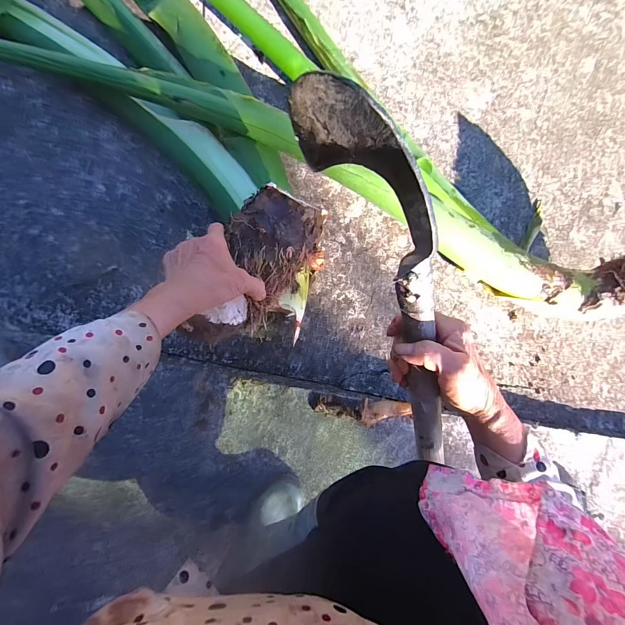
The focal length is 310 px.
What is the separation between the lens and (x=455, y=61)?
56.2 cm

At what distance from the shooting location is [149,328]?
253 mm

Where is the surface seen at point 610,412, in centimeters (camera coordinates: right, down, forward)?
(58.1, 19.5, 59.8)

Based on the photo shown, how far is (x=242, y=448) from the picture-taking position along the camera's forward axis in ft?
1.639

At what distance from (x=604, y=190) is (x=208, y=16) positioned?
792 millimetres

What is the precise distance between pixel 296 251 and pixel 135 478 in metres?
0.439

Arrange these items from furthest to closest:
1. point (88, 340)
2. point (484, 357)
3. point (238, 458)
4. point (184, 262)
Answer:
point (484, 357)
point (238, 458)
point (184, 262)
point (88, 340)

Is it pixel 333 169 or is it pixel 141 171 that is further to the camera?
pixel 141 171

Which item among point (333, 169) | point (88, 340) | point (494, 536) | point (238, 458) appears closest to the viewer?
point (494, 536)

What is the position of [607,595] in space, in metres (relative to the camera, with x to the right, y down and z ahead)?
(0.113, 0.109, 0.118)

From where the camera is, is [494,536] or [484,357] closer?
[494,536]

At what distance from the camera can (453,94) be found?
560 millimetres

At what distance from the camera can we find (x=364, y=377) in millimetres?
542

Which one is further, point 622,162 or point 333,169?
point 622,162

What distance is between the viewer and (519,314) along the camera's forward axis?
0.565 meters

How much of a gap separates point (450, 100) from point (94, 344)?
0.671 m

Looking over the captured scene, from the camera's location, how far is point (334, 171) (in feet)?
1.477

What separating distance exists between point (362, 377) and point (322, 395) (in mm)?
88

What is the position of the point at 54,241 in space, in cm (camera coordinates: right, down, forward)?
(-42.1, -11.6, 50.0)

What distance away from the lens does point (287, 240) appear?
36.5 centimetres

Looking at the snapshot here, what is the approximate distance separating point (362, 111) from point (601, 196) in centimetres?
66.9

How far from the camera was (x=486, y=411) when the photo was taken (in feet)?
0.868
